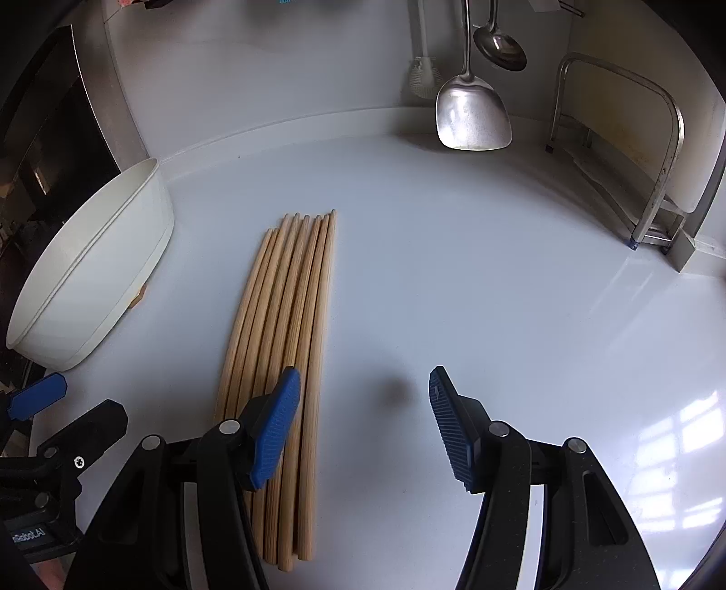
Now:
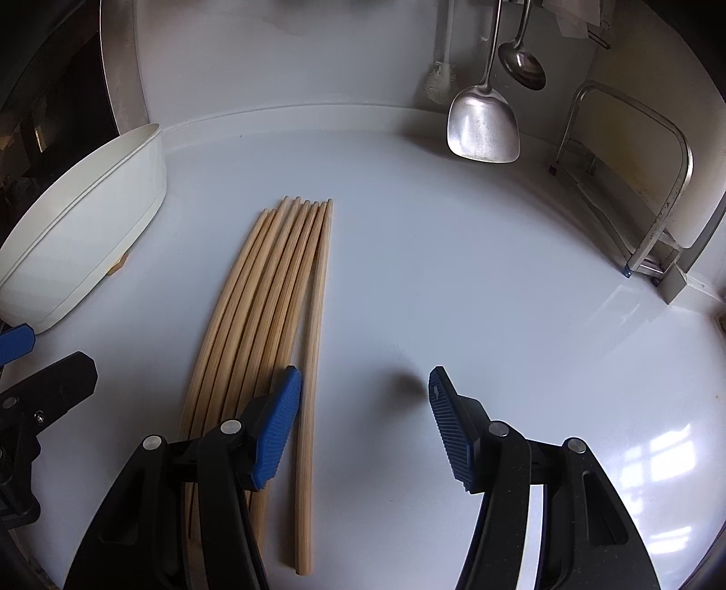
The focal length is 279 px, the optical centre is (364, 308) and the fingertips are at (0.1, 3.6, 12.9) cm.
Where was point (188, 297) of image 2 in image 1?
[205, 321]
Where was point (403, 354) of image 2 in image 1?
[404, 358]
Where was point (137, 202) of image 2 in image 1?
[148, 237]
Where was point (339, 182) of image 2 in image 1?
[338, 192]
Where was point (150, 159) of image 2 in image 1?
[154, 195]
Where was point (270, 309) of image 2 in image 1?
[283, 325]
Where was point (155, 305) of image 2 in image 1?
[175, 333]
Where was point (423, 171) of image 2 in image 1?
[419, 170]
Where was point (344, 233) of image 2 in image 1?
[348, 242]
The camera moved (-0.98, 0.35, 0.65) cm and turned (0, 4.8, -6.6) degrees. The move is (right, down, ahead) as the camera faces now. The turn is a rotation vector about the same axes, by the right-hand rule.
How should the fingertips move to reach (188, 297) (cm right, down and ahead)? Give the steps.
In image 1: (205, 321)
Lens distortion: too large to triangulate
Depth ≈ 15.4 cm
Right of the camera ≈ -11.4 cm
Down from the camera ≈ -0.7 cm
Offset = (right, down, depth) − fingertips = (-11.4, -0.7, 15.4) − (0.1, 3.6, 12.9) = (-11.5, -4.3, 2.5) cm
Between the fingers? no
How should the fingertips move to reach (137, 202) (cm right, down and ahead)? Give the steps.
In image 1: (148, 237)
Lens distortion: too large to triangulate
Depth ≈ 16.1 cm
Right of the camera ≈ -18.9 cm
Down from the camera ≈ -8.8 cm
Offset = (right, down, depth) − fingertips = (-18.9, -8.8, 16.1) − (0.1, 3.6, 12.9) = (-19.0, -12.4, 3.2) cm
Between the fingers? no
